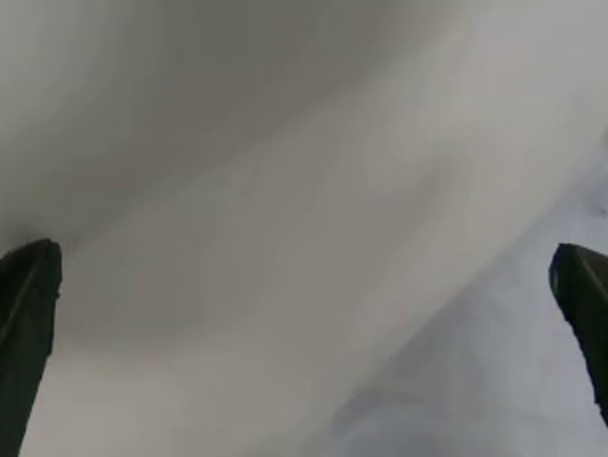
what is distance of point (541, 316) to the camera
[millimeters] Around 666 mm
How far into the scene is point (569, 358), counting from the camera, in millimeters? Around 649 mm
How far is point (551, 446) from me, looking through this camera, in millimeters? Around 632 mm
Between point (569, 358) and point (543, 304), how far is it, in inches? Around 2.3 in
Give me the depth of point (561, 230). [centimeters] Around 68.5 cm
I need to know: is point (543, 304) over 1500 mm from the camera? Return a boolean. False
